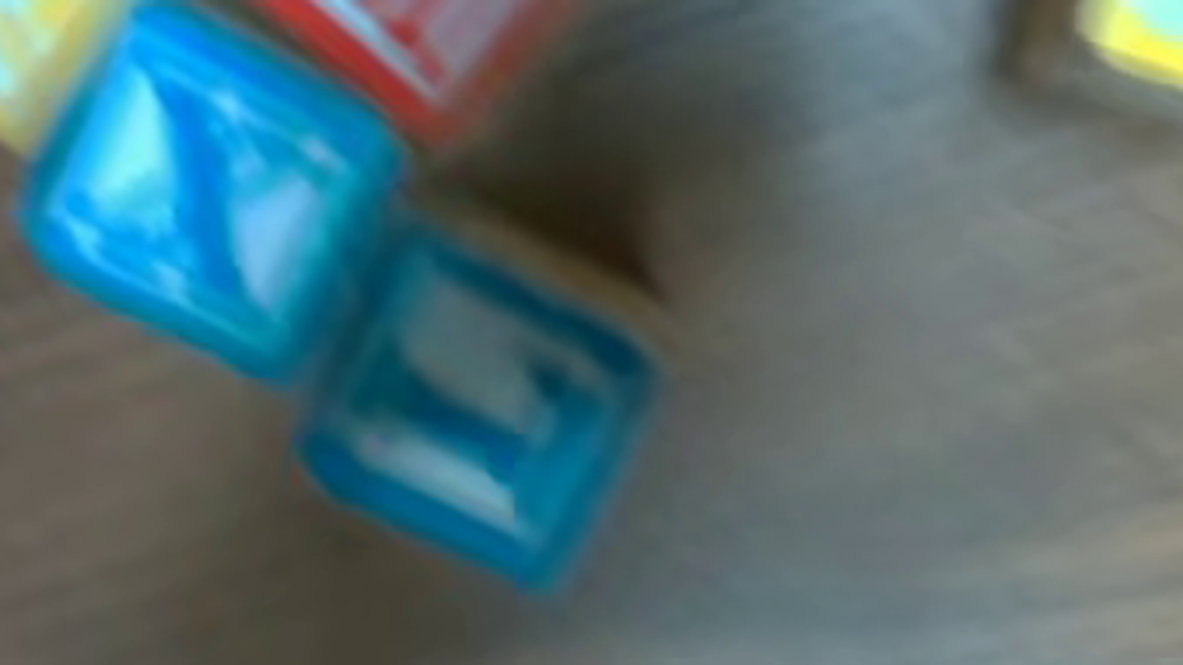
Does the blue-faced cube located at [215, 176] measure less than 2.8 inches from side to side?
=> yes
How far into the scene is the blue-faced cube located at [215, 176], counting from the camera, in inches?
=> ~4.5 inches
